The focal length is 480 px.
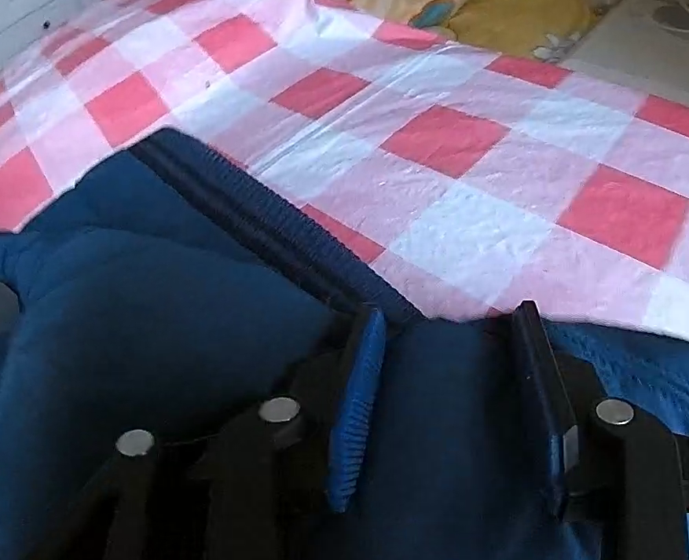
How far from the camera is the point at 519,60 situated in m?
0.323

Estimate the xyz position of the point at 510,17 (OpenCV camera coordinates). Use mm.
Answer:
(266, -438, 692)

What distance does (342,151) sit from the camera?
11.51 inches

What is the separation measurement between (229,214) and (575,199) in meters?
0.171

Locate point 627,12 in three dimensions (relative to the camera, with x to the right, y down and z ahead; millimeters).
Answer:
(484, -465, 649)

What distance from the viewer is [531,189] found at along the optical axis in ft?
0.782

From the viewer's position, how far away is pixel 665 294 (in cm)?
18.1

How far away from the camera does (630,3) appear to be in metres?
0.673

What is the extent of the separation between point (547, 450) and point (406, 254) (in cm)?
16.6

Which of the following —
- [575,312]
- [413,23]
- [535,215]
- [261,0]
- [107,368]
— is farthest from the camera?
[413,23]

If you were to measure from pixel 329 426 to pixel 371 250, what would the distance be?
0.532 ft

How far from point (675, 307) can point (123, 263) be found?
0.218 metres

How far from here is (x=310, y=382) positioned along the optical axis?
95 mm

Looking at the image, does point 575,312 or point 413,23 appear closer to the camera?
point 575,312

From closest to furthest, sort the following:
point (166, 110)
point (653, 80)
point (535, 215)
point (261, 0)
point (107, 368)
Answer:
point (107, 368) < point (535, 215) < point (166, 110) < point (261, 0) < point (653, 80)

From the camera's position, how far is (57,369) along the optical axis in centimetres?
12.9

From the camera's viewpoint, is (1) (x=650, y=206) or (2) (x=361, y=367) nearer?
(2) (x=361, y=367)

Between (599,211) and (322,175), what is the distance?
0.516 ft

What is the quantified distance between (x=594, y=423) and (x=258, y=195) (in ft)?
0.463

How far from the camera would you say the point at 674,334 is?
16.9 centimetres

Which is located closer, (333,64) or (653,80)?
(333,64)

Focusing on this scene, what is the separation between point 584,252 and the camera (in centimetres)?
20.7

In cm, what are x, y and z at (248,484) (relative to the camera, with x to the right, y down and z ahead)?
(-1.5, 3.0, 6.7)
